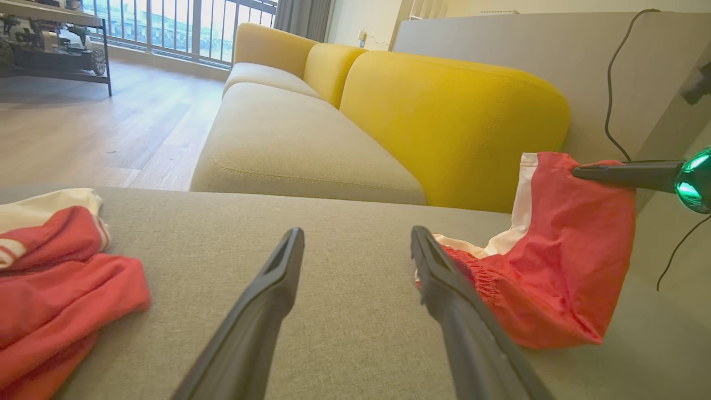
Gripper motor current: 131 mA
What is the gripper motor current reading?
131 mA
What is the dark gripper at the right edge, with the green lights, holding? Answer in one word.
Cloth
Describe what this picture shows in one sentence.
Open gripper fingers reach over a gray padded surface with red and white fabric on both sides, the right piece held up by another gripper, and a yellow and gray sofa behind.
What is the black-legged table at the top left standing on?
The wood floor
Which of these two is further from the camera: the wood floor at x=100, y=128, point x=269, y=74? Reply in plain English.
Between point x=269, y=74 and the wood floor at x=100, y=128, the one that lies farther from the camera is point x=269, y=74.
